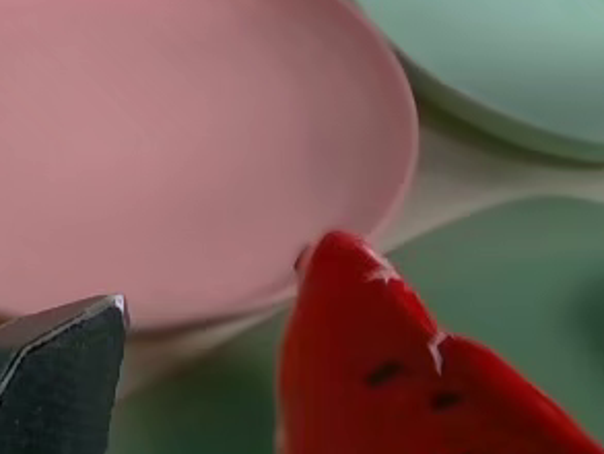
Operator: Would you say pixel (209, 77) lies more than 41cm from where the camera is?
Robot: No
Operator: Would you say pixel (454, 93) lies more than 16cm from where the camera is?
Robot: Yes
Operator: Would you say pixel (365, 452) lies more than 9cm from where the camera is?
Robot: Yes
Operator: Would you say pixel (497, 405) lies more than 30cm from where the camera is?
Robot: No
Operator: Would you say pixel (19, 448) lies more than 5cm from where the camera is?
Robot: Yes
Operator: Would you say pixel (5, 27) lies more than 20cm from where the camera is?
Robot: Yes
